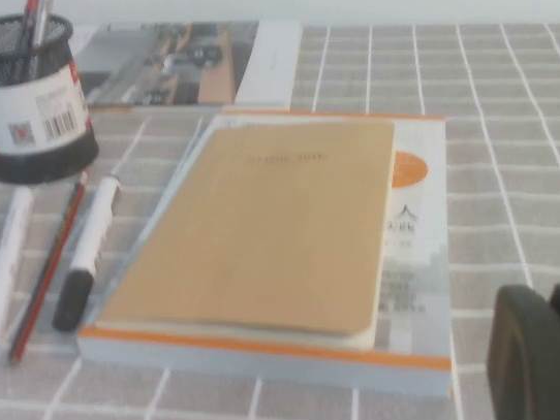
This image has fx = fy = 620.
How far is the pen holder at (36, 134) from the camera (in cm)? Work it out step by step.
True span: about 13.3 cm
Edge pixels: (11, 16), (47, 181)
Span in the image = sqrt((47 - 11)^2 + (181 - 16)^2) = 169 px
Depth = focal length * true span / span in the image = 620 * 13.3 / 169 = 48.8 cm
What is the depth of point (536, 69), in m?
0.605
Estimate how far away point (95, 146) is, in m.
0.494
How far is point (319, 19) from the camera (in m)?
0.743
